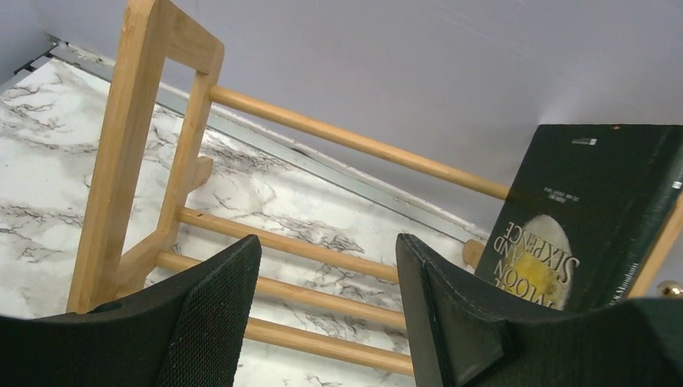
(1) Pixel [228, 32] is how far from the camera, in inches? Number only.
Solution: 14.3
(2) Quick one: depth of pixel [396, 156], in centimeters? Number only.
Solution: 33.3
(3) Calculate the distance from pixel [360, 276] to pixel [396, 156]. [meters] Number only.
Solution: 0.148
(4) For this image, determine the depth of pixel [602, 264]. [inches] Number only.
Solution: 8.7
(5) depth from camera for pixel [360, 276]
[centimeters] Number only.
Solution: 39.9
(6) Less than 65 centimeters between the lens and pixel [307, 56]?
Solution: Yes
